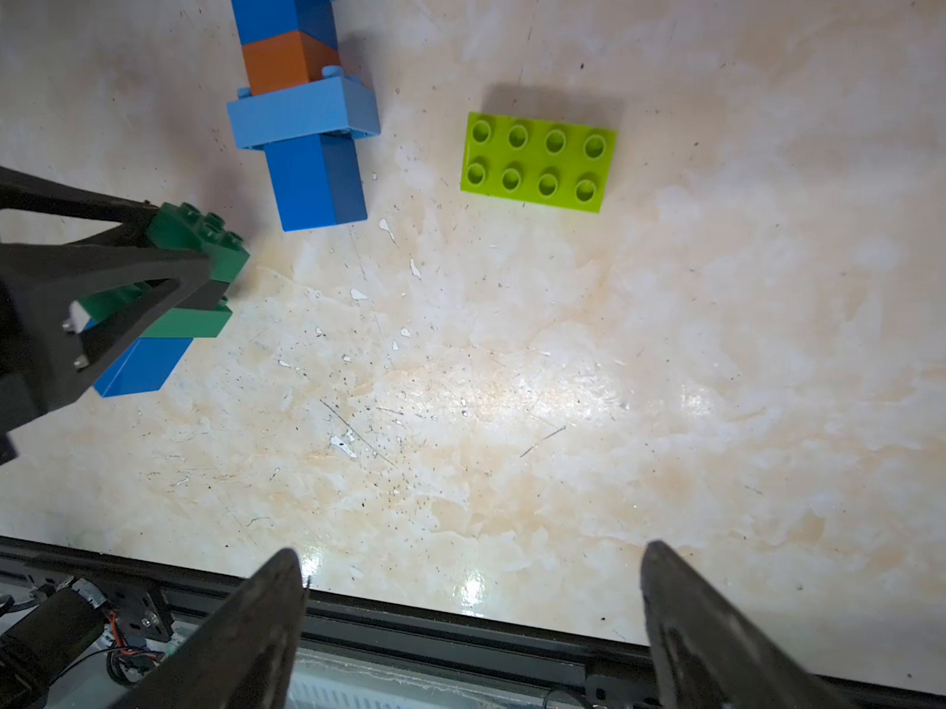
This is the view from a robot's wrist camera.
The actual length of the lime lego brick at pixel column 527, row 161 is close to 64 millimeters.
